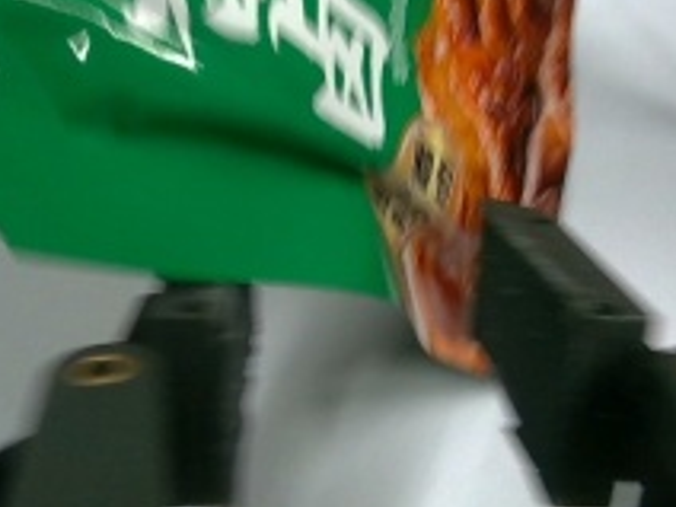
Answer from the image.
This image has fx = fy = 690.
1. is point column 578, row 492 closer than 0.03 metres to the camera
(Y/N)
N.
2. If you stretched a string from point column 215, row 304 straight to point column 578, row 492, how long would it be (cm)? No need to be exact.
5 centimetres
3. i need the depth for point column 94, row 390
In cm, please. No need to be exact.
I'd say 6 centimetres.
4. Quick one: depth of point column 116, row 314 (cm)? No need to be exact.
15 centimetres, roughly.
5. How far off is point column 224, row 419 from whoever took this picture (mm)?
Maybe 77 millimetres.
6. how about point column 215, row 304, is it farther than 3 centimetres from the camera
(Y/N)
Y.
